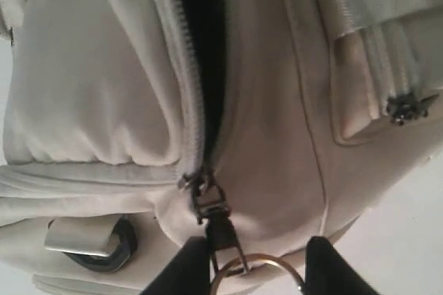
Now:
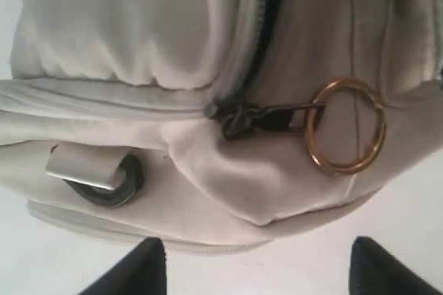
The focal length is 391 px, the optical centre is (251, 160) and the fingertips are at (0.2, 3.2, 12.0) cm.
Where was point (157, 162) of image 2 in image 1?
[148, 222]
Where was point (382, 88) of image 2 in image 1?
[336, 131]
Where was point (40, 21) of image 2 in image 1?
[24, 114]
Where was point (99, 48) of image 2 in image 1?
[78, 135]
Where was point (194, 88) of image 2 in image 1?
[164, 164]
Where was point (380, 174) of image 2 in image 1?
[351, 207]
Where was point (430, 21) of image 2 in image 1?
[366, 67]
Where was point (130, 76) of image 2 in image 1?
[109, 157]
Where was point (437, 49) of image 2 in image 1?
[377, 91]
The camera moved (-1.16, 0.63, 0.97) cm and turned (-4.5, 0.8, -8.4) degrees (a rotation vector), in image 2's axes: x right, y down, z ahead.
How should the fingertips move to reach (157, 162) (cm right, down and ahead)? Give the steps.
In image 1: (148, 222)
Lens distortion: small
Corrected for the turn = (148, 222) rotated by (4.5, -0.8, 8.4) degrees = (137, 175)
Parallax in x = 137 - 157 = -20 px
Pixels from centre = 137 - 251 = -114 px
Depth = (focal length · move right - pixels from centre · move ahead) / parallax = (391 · (-1.16) - (-114) · 0.97) / (-20) = (-453.56 - (-110.58)) / (-20) = -342.98 / (-20) = 17.1 cm
Right of the camera = (x - centre x) · depth / focal length = (157 - 251) · 17.1 / 391 = -4.1 cm
Down from the camera = (y - centre y) · depth / focal length = (162 - 160) · 17.1 / 391 = 0.1 cm
Offset = (right, down, depth) - fingertips = (-4.1, 0.1, 17.1) - (0.2, 3.2, 12.0) = (-4.3, -3.1, 5.1) cm
Between the fingers? no
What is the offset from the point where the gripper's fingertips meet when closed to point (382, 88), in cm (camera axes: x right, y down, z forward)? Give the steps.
In image 1: (336, 131)
Lens distortion: small
Corrected for the turn = (336, 131) rotated by (4.5, -0.8, 8.4) degrees = (337, 113)
Parallax in x = 337 - 382 = -45 px
Pixels from centre = 337 - 251 = 86 px
Depth = (focal length · move right - pixels from centre · move ahead) / parallax = (391 · (-1.16) - 86 · 0.97) / (-45) = (-453.56 - 83.42) / (-45) = -536.98 / (-45) = 11.9 cm
Right of the camera = (x - centre x) · depth / focal length = (382 - 251) · 11.9 / 391 = 4.0 cm
Down from the camera = (y - centre y) · depth / focal length = (88 - 160) · 11.9 / 391 = -2.2 cm
Offset = (right, down, depth) - fingertips = (4.0, -2.2, 11.9) - (0.2, 3.2, 12.0) = (3.8, -5.4, -0.1) cm
Between the fingers? no
